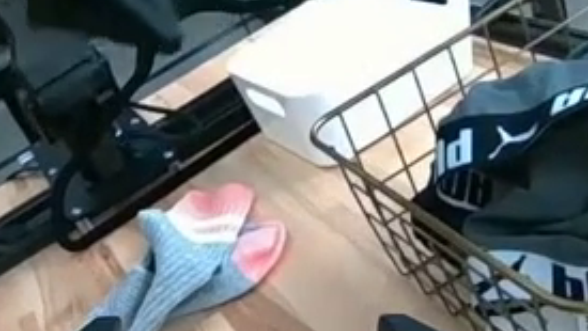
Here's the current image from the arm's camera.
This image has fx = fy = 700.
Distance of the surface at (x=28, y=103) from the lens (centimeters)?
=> 60.4
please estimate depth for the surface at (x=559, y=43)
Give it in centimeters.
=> 64.7
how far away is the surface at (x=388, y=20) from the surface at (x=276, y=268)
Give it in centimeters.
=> 28.2
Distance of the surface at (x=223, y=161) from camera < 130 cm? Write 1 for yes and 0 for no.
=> 1
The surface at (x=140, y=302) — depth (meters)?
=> 0.506
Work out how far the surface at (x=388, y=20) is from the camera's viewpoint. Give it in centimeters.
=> 68.8
